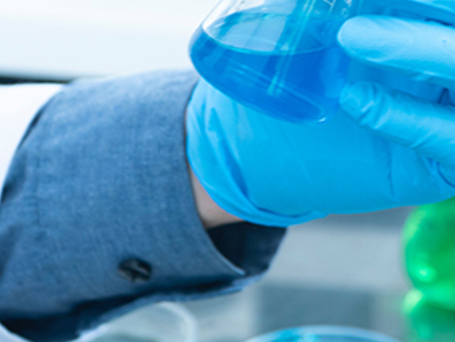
- Any idea how far the gray denim shirt cuff at [108, 213] is from the blue nitrile glove at [389, 84]? Roughly is fine. Spell it out.
- Seventeen centimetres.
- How far should the jaws open to grab the gray denim shirt cuff? Roughly is fine. Spell it out.
- Ten centimetres.
- ok so the gray denim shirt cuff and the blue nitrile glove, which one is further away from the camera in this shot
- The gray denim shirt cuff.
